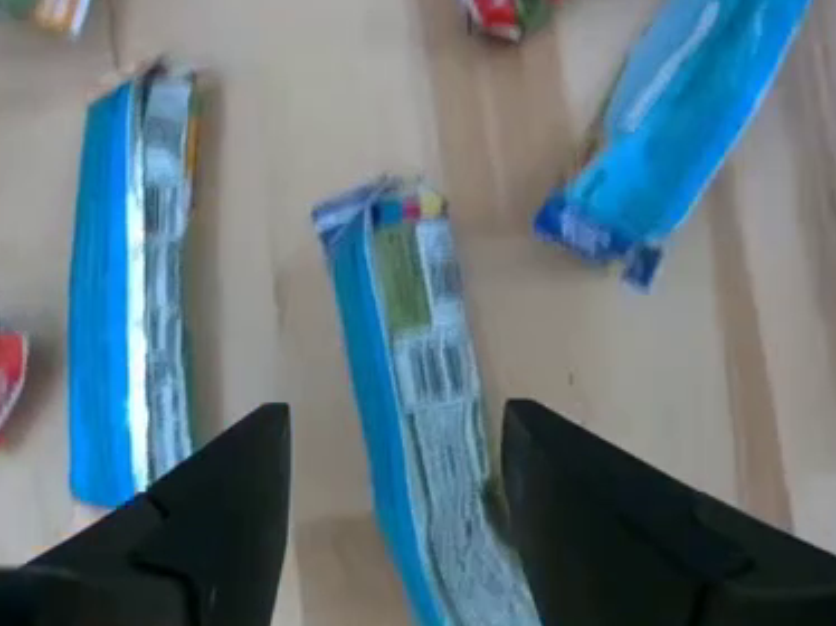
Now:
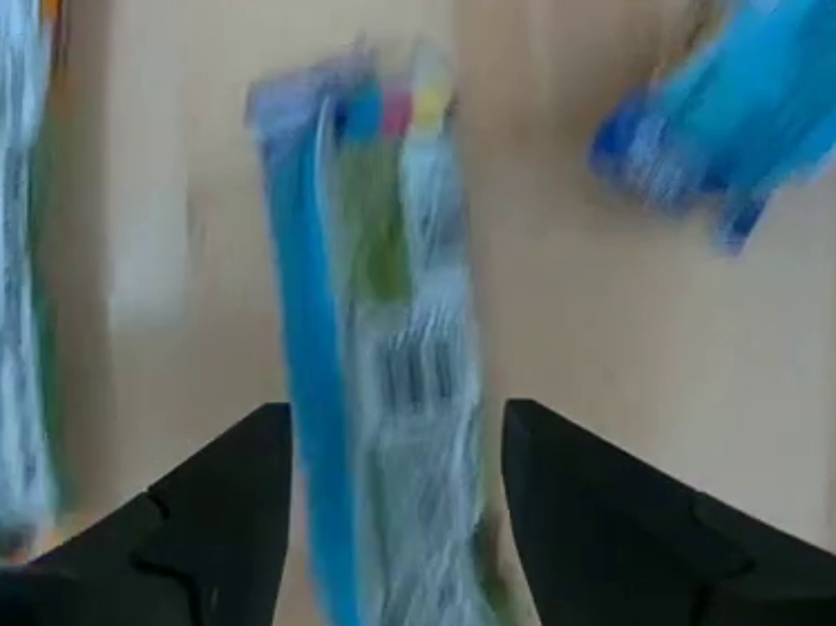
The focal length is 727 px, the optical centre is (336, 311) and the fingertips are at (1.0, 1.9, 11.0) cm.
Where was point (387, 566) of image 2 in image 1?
[429, 501]
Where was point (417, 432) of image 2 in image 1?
[440, 409]
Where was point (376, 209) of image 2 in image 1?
[403, 265]
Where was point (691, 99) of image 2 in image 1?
[591, 192]
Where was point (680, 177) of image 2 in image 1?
[594, 242]
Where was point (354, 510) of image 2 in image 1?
[403, 456]
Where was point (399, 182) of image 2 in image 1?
[416, 248]
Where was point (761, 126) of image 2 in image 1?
[637, 207]
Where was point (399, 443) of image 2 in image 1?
[429, 416]
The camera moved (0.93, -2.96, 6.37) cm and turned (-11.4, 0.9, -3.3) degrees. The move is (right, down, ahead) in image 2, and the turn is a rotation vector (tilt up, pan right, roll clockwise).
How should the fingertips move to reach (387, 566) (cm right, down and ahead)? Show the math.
Match in image 1: (429, 501)
Lens distortion: small
Corrected for the turn = (429, 501) rotated by (11.4, -0.9, 3.3) degrees = (408, 357)
Shift in y = 357 - 566 = -209 px
Pixels from centre = 357 - 311 = 46 px
Depth = (focal length × move down - pixels from centre × move ahead) / shift = (727 × (-2.96) - 46 × 6.37) / (-209) = (-2151.92 - 293.02) / (-209) = -2444.94 / (-209) = 11.7 cm
Right of the camera = (x - centre x) × depth / focal length = (387 - 336) × 11.7 / 727 = 0.8 cm
Down from the camera = (y - centre y) × depth / focal length = (566 - 311) × 11.7 / 727 = 4.1 cm
From the fingertips = (right, down, depth) - fingertips = (0.8, 4.1, 11.7) - (1.0, 1.9, 11.0) = (-0.2, 2.2, 0.7) cm
Between the fingers? no
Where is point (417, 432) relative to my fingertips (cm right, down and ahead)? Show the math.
Match in image 1: (440, 409)
Lens distortion: small
Corrected for the turn = (440, 409) rotated by (11.4, -0.9, 3.3) degrees = (426, 269)
Shift in y = 269 - 432 = -163 px
Pixels from centre = 269 - 311 = -42 px
Depth = (focal length × move down - pixels from centre × move ahead) / shift = (727 × (-2.96) - (-42) × 6.37) / (-163) = (-2151.92 - (-267.54)) / (-163) = -1884.38 / (-163) = 11.6 cm
Right of the camera = (x - centre x) × depth / focal length = (417 - 336) × 11.6 / 727 = 1.3 cm
Down from the camera = (y - centre y) × depth / focal length = (432 - 311) × 11.6 / 727 = 1.9 cm
From the fingertips = (right, down, depth) - fingertips = (1.3, 1.9, 11.6) - (1.0, 1.9, 11.0) = (0.3, 0.0, 0.6) cm
Between the fingers? maybe
